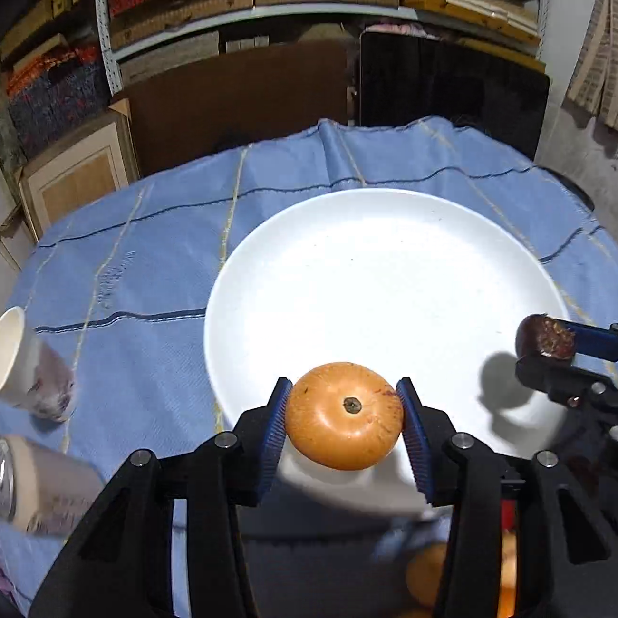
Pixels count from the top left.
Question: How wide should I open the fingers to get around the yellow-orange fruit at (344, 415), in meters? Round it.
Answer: 0.04 meters

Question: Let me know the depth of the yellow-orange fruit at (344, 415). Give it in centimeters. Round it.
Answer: 10 centimeters

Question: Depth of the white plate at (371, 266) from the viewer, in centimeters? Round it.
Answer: 24 centimeters

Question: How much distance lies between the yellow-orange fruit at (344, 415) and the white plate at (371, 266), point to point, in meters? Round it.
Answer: 0.16 meters

